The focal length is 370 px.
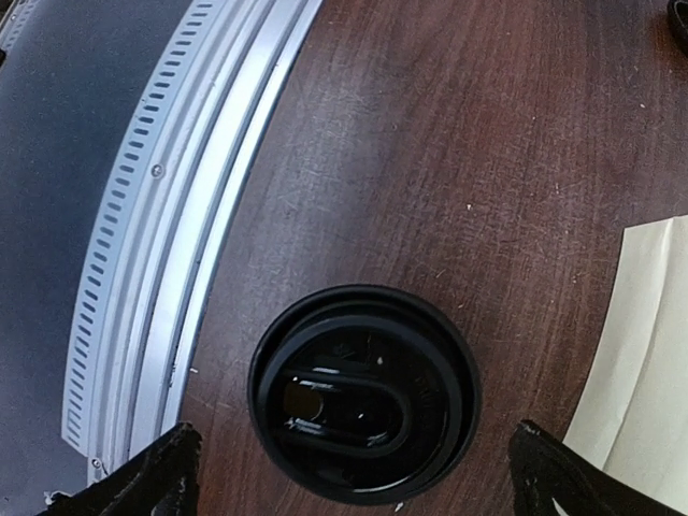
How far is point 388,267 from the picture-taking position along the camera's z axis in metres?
0.238

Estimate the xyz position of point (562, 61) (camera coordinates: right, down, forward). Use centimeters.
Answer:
(17.4, -15.8, 23.3)

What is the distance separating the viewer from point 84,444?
0.251 m

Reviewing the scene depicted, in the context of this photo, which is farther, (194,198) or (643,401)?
(194,198)

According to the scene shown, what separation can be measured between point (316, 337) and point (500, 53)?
10.09 inches

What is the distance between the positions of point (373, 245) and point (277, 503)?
0.693 ft

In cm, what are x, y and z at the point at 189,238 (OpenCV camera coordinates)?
(-11.8, -1.3, 25.2)

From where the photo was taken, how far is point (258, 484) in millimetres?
237

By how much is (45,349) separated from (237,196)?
9.92 inches

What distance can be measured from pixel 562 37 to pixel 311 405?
0.328m

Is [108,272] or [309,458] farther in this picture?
[108,272]

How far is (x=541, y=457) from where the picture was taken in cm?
7.4

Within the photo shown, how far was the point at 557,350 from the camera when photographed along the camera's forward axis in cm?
22.3

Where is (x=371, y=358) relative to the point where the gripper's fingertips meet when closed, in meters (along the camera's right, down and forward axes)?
(0.005, -0.021, 0.023)

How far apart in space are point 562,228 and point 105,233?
0.356 metres

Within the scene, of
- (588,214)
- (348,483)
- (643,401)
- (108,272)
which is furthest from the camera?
(108,272)

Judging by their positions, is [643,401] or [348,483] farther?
[643,401]

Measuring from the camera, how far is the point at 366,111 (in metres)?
0.245

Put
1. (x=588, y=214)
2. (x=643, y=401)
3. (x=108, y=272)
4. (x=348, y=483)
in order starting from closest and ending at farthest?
1. (x=348, y=483)
2. (x=643, y=401)
3. (x=588, y=214)
4. (x=108, y=272)

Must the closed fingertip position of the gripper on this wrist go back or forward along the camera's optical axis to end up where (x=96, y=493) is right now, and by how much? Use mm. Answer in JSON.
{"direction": "back", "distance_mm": 41}

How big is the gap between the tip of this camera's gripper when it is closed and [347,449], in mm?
23

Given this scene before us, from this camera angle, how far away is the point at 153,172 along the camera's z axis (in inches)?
9.94

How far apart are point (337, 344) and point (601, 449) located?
19.5 cm

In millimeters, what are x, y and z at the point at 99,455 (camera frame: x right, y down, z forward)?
(-232, 186, 248)

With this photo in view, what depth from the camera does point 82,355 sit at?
0.255 meters

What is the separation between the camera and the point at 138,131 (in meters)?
0.261

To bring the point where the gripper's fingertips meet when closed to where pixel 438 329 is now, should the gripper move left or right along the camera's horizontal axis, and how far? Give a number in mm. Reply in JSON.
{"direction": "right", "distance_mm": 28}
